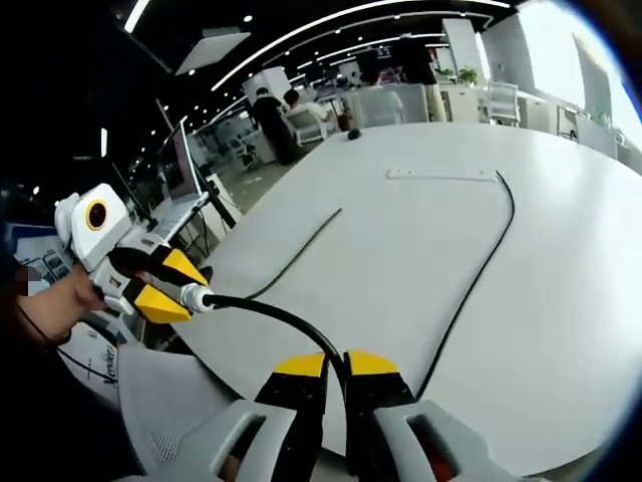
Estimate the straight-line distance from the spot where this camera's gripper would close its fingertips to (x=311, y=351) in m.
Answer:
0.16

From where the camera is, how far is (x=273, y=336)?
0.30 meters

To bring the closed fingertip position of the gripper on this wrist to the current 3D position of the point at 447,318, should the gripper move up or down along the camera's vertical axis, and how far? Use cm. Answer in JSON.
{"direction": "down", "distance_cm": 2.7}

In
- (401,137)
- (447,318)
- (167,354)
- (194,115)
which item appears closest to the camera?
(447,318)

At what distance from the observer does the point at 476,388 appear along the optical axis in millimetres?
155

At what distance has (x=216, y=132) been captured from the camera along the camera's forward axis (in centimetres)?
431.6

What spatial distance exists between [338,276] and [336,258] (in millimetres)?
43

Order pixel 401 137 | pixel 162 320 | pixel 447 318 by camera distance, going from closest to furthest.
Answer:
pixel 162 320, pixel 447 318, pixel 401 137

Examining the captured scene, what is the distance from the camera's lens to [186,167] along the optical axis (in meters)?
0.49

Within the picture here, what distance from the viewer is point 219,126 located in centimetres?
427.7

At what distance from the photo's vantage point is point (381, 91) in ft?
3.05

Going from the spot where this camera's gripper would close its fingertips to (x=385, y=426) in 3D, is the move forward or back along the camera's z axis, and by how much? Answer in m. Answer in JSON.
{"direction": "back", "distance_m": 0.082}

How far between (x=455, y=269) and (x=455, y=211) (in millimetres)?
145

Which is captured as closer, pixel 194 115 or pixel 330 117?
pixel 330 117

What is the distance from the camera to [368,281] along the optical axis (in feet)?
1.05

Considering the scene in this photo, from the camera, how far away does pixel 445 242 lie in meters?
0.32

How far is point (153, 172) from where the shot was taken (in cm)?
323.4

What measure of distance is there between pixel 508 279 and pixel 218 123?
6090 mm

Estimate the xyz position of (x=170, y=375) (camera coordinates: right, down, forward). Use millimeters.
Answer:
(-264, 208, 230)

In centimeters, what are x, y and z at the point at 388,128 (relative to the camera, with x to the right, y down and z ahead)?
(29.2, -60.0, 90.3)

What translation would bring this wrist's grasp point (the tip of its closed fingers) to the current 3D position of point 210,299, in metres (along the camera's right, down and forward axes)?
(-0.089, -0.026, 0.006)

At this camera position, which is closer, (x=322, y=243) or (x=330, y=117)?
(x=322, y=243)

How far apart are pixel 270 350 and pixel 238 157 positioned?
4.39 m

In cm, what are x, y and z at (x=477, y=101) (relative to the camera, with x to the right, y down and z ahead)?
(219.2, -217.8, 198.0)

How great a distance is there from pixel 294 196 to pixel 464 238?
1.610 ft

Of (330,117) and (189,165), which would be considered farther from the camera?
(330,117)

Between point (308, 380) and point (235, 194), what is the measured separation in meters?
3.68
